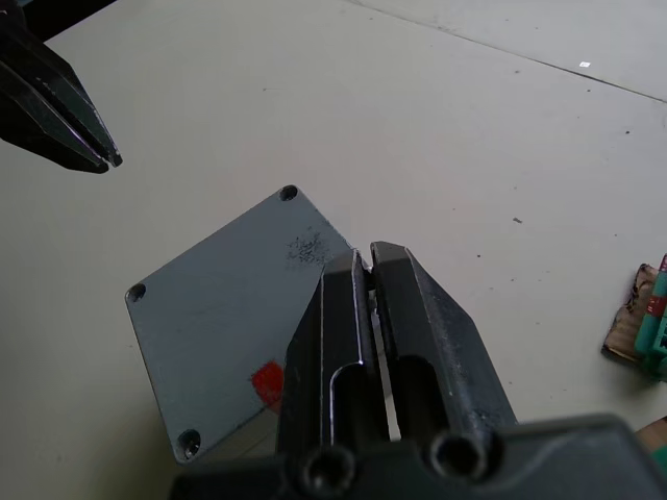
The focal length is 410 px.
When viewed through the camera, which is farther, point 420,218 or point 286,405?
point 420,218

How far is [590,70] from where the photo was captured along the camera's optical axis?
0.25 meters

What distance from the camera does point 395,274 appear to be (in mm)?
81

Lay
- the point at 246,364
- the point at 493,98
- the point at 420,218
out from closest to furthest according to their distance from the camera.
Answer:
1. the point at 246,364
2. the point at 420,218
3. the point at 493,98

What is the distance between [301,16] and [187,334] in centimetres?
33.4

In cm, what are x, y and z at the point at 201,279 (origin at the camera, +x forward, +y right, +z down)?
(13.7, -4.4, 1.1)

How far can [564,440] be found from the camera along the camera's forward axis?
1.83 inches

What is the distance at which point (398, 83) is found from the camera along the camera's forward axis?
274mm

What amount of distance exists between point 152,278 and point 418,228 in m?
0.12

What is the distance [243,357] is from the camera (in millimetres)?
118

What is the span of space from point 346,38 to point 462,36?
8.9 cm

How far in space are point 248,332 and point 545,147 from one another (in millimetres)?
185

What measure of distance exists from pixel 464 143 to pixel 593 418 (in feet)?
0.66

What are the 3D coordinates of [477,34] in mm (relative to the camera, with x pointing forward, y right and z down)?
(293, 104, -154)

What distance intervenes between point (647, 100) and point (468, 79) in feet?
0.33

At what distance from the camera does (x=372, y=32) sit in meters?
0.32

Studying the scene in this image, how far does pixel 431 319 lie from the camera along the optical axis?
68mm

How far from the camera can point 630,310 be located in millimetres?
155

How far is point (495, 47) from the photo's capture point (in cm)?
28.0

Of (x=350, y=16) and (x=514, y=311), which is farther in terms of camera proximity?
(x=350, y=16)

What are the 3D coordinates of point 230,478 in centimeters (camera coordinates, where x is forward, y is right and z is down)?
(5.1, -1.3, 2.9)

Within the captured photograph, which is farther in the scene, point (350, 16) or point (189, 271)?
point (350, 16)

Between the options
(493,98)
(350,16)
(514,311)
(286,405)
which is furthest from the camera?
(350,16)
